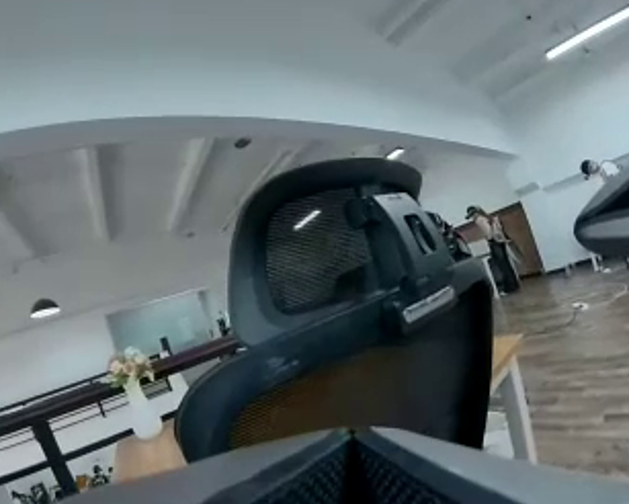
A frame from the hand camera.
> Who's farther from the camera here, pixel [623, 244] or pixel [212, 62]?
pixel [212, 62]
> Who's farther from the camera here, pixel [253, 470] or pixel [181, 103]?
pixel [181, 103]
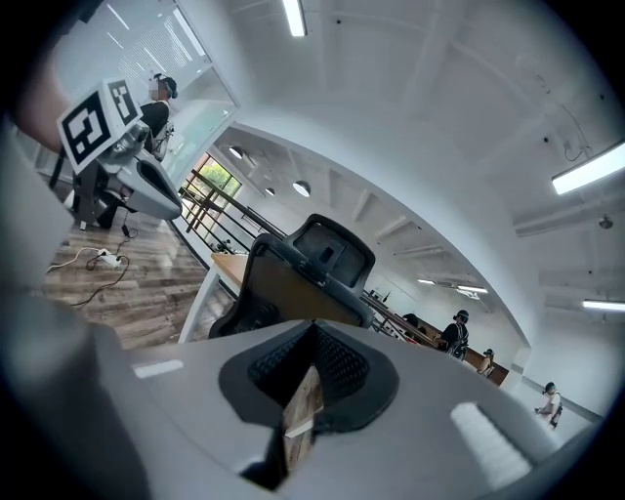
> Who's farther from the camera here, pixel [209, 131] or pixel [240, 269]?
pixel [209, 131]
